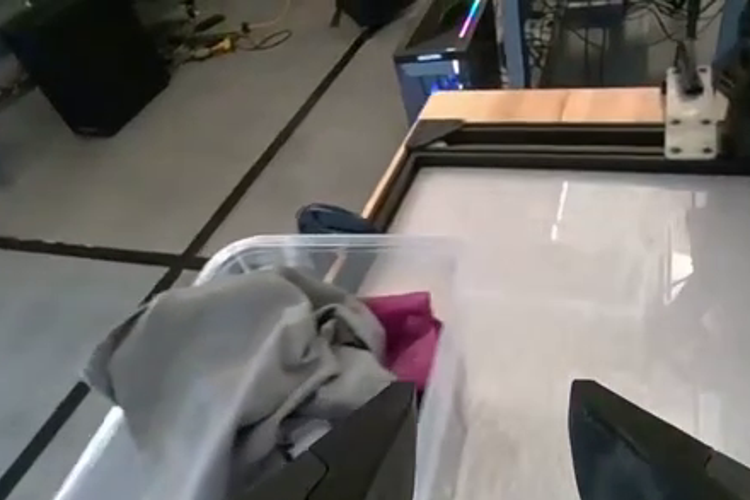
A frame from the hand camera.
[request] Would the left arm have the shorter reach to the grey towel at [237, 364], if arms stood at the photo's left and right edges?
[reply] yes
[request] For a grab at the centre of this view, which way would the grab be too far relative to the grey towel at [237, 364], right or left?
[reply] right
